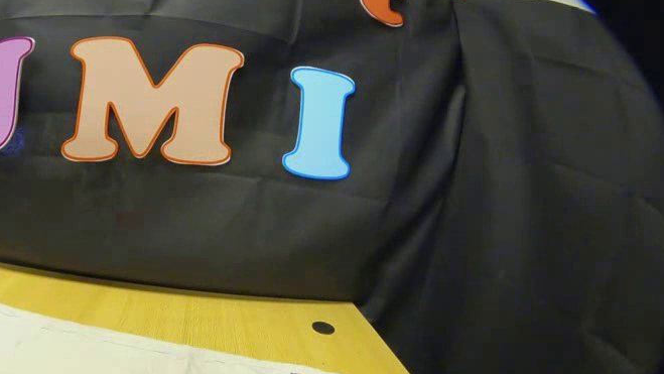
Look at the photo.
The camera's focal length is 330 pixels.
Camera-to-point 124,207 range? ~57.2 centimetres.
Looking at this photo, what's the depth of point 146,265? ~61.3 centimetres.
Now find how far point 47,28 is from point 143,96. ~31.1 centimetres.
